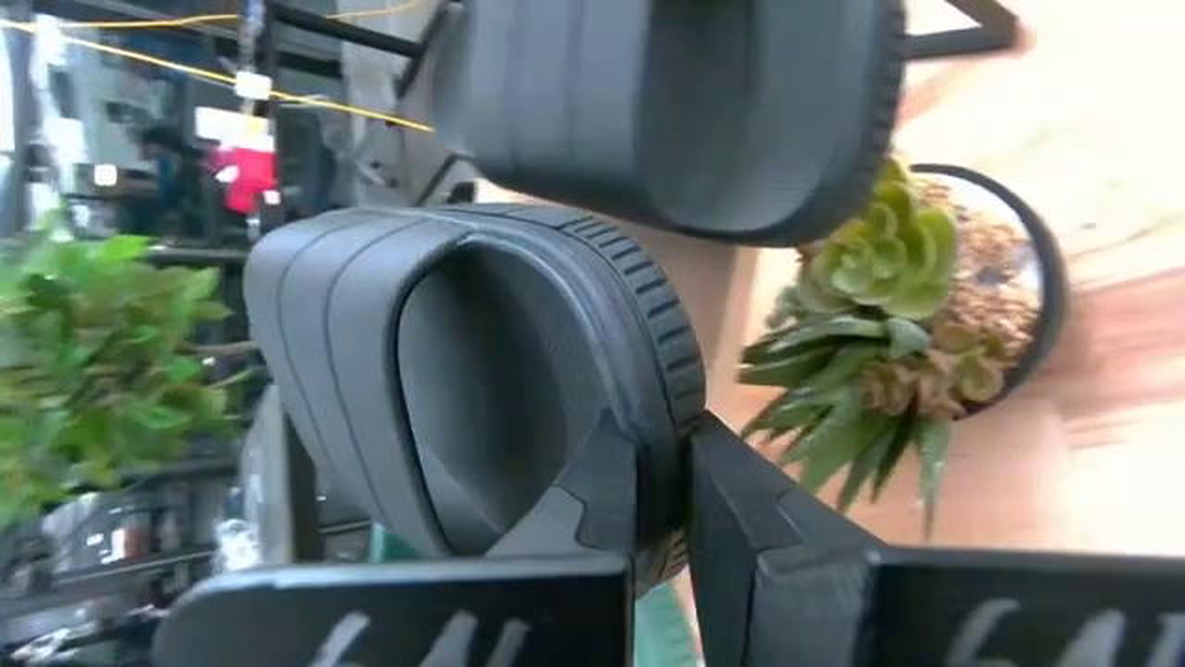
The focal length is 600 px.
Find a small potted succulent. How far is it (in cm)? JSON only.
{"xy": [911, 334], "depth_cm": 20.3}
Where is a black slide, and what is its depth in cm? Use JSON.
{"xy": [471, 325], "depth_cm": 13.1}
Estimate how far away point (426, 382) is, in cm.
14.0
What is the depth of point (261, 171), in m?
2.361
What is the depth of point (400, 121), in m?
3.552
